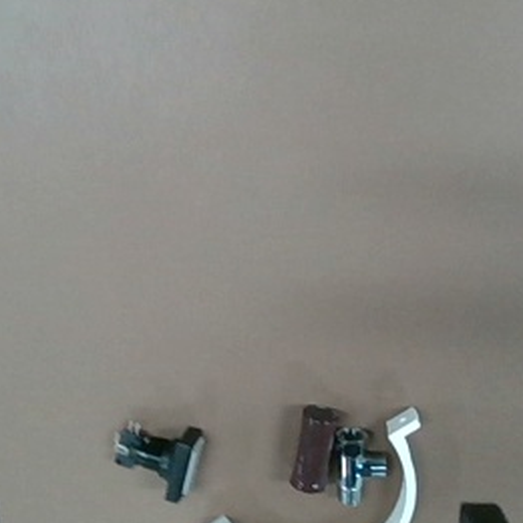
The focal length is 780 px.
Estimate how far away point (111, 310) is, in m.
0.593
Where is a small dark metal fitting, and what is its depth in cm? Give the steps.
Position in the image: (171, 455)
Edge pixels: (115, 459), (196, 465)
Apparent size = √((196 - 115)² + (465 - 459)²) = 81 px
Real size ≈ 6.3 cm
Distance from the camera = focal length · real size / apparent size = 780 · 6.3 / 81 = 60.7 cm
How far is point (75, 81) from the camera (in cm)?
55.6
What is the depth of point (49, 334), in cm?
59.6
